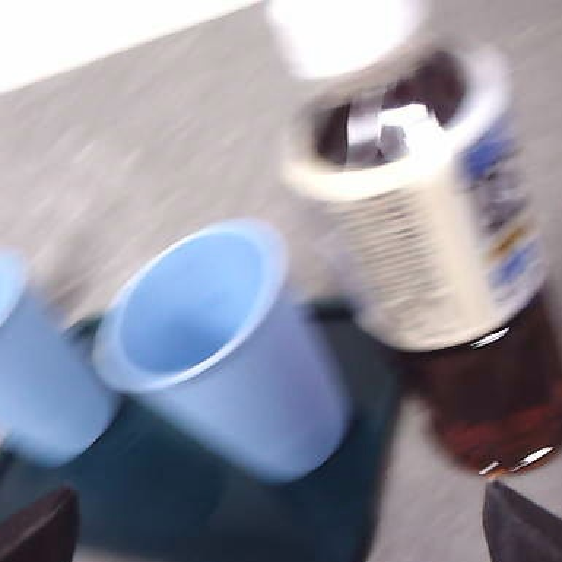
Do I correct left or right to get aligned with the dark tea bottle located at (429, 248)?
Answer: right
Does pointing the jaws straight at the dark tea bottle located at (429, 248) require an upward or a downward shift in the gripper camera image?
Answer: up
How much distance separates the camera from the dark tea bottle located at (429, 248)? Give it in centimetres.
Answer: 18.1
